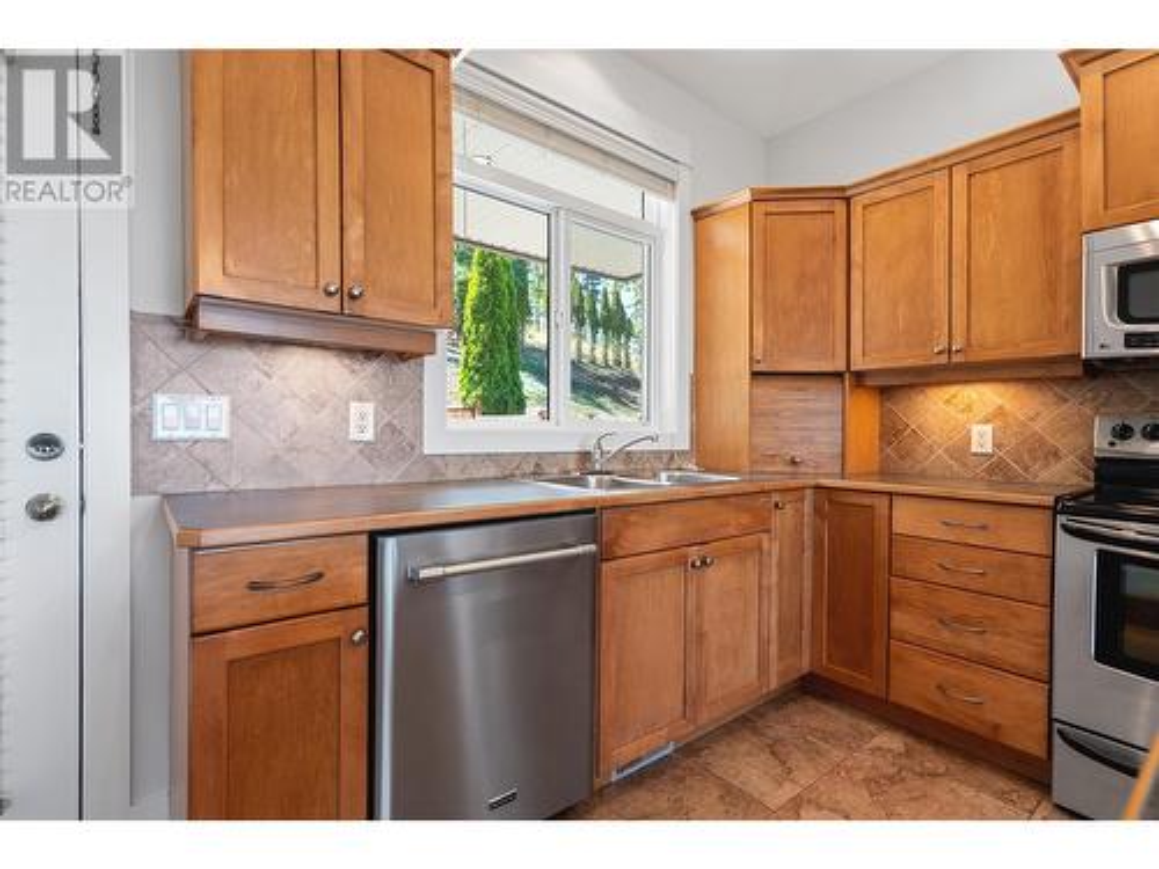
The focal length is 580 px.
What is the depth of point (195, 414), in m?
1.562
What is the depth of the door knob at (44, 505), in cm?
136.8
